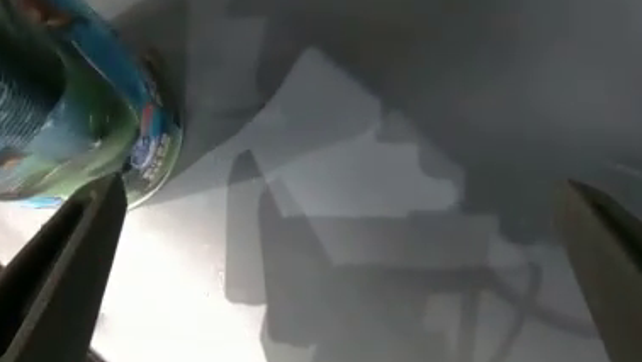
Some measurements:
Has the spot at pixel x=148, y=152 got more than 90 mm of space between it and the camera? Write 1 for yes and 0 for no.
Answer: 1
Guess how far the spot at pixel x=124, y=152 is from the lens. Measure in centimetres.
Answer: 16.5 cm.
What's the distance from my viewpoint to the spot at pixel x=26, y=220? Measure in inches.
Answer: 8.4 in.
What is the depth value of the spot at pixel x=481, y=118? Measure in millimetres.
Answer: 229 mm.
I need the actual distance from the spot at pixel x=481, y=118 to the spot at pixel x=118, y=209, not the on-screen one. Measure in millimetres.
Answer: 157 mm.
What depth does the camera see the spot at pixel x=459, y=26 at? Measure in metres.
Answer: 0.234 m.
